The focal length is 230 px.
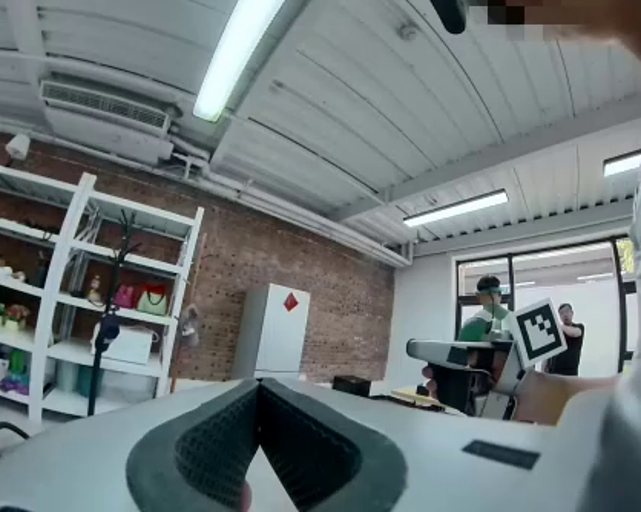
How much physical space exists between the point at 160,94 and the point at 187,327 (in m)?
2.086

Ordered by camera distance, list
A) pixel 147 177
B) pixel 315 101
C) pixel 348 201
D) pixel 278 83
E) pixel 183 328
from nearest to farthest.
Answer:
pixel 183 328 → pixel 278 83 → pixel 315 101 → pixel 147 177 → pixel 348 201

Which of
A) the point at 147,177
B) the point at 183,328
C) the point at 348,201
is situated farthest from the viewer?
the point at 348,201

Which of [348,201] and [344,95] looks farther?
[348,201]

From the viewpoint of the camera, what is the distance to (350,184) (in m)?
2.956

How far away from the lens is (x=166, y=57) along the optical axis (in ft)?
3.984

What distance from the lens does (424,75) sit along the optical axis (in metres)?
1.474

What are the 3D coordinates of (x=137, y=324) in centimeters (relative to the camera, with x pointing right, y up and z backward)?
(-180.5, -70.2, -179.3)

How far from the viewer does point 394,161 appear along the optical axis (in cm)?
245.5

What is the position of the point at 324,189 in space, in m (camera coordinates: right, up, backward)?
(0.069, 0.891, -3.100)

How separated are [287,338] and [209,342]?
917 mm

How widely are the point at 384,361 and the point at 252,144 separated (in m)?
4.203

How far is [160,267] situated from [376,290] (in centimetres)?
365.6

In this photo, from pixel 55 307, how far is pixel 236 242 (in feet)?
7.016

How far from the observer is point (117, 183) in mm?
1845

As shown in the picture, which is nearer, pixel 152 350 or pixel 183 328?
pixel 183 328

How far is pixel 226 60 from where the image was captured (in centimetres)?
103.9

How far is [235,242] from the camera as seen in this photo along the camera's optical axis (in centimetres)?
269.6

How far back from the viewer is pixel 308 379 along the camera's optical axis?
3103 mm

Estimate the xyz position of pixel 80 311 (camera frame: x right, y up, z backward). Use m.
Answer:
(-2.264, -0.548, -1.432)

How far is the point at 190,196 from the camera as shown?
2402 millimetres

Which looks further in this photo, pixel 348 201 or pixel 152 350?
pixel 348 201

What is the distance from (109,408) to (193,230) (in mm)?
1699
